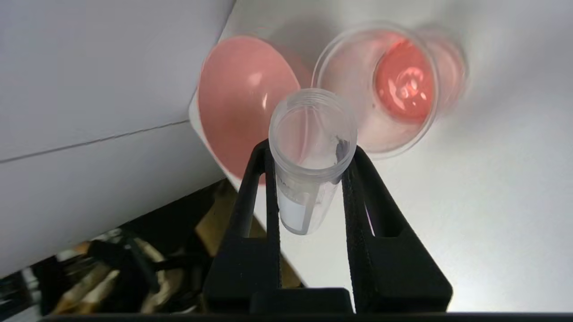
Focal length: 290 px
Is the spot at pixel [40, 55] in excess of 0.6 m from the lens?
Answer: no
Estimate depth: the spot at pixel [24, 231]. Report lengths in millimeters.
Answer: 441 mm
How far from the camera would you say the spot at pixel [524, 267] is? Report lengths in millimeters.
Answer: 244 mm
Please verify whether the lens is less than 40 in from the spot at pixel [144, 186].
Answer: yes
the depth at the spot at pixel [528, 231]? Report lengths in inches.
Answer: 9.3 in
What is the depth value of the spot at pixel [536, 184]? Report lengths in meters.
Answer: 0.223 m
